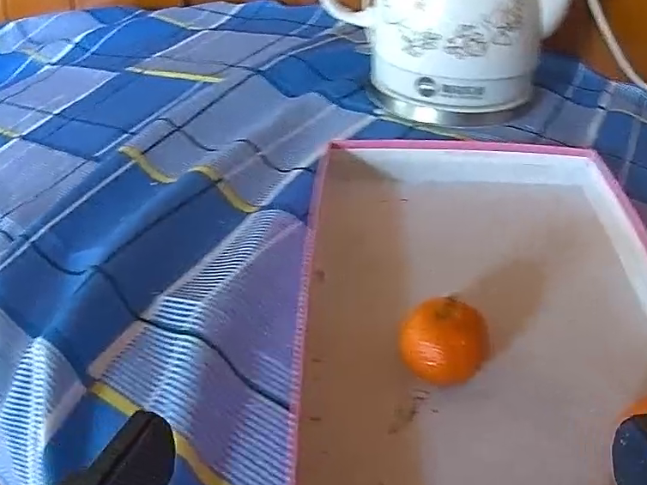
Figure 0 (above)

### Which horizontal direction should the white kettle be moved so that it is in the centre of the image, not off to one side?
left

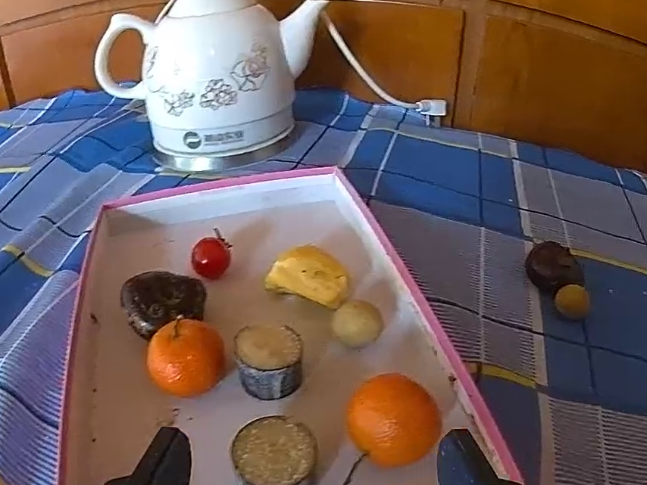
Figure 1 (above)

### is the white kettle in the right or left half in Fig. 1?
left

